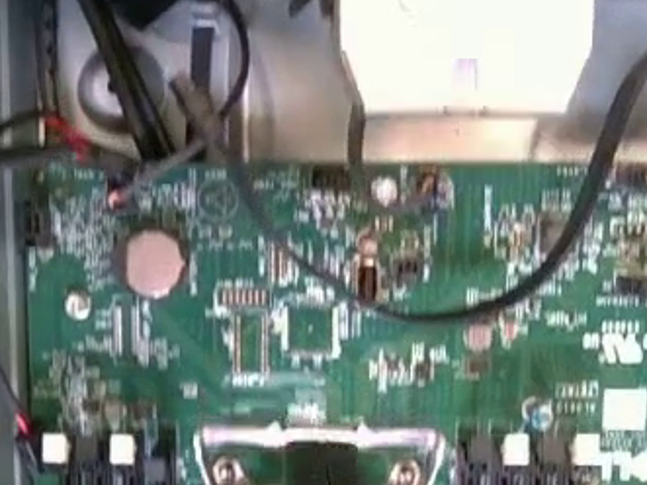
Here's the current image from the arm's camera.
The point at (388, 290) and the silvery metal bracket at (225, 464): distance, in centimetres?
7.6 centimetres
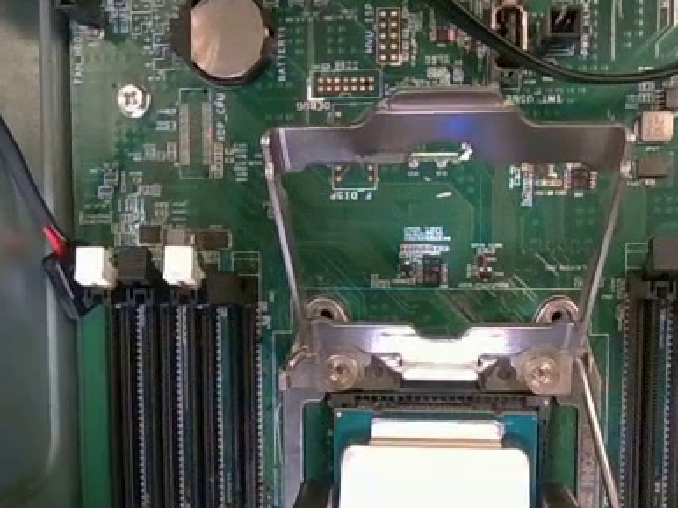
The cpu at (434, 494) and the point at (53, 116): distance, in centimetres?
12.8 centimetres
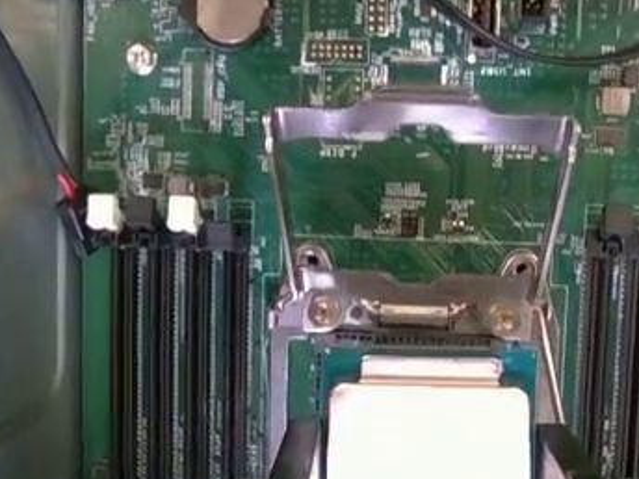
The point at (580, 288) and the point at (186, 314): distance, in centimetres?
10.6 centimetres
